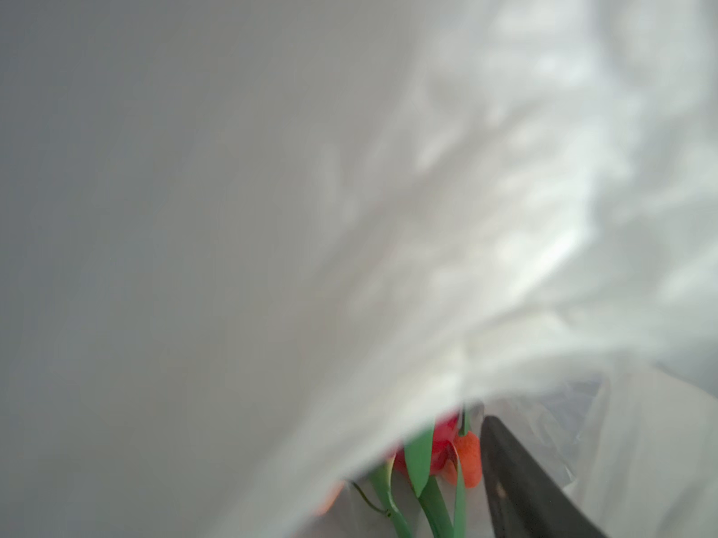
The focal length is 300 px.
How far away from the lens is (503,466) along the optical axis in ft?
0.249

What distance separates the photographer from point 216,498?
0.066m

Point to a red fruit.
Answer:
[443,442]

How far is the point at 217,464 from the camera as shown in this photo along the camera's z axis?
0.225m

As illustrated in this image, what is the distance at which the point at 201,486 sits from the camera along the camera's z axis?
221mm

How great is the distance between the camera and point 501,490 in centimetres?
7.8

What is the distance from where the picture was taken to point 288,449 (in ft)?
0.757
